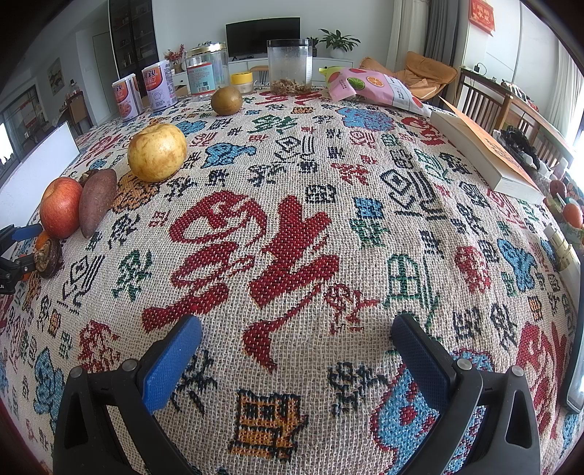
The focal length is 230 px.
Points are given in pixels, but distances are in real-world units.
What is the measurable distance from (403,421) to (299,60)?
47.3 cm

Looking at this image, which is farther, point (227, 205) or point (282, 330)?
point (227, 205)

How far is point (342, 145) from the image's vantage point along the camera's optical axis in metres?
0.211

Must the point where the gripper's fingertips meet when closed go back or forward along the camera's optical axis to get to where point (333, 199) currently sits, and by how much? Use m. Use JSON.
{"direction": "forward", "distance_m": 0.032}

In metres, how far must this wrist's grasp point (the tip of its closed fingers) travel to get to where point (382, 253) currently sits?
0.064

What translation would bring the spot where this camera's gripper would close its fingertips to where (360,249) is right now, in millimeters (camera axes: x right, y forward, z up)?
(39, 5, 38)

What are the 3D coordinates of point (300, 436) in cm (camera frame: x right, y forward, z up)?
(0.3, 7.5, -8.2)

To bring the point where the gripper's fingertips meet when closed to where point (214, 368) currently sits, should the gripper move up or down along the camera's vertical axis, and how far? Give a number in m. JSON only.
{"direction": "down", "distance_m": 0.021}

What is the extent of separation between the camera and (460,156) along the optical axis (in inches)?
8.74

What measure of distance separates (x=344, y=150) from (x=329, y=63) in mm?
2575

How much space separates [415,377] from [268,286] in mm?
87

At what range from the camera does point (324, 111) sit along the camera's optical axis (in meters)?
0.279

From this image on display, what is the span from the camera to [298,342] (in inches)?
4.03

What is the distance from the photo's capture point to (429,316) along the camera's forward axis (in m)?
0.106

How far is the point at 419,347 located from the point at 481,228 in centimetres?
14.6

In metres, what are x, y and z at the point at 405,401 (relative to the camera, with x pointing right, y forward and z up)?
(0.053, 0.081, -0.072)

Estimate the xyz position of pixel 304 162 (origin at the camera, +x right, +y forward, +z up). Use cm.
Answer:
(0.9, 19.2, 8.0)

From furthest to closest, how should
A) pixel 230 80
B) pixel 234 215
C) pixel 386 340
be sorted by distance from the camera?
pixel 230 80
pixel 234 215
pixel 386 340

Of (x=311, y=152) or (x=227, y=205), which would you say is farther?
(x=311, y=152)

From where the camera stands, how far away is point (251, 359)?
0.097 metres

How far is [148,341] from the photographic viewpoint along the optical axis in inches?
3.90

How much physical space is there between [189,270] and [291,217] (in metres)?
0.075

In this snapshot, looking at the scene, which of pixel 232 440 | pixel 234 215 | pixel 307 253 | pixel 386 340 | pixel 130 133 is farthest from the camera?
pixel 130 133

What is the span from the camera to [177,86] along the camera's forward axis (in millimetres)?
1933

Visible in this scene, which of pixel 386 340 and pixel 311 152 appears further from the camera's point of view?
pixel 311 152

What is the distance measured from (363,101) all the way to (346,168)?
0.785ft

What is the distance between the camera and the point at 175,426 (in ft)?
0.240
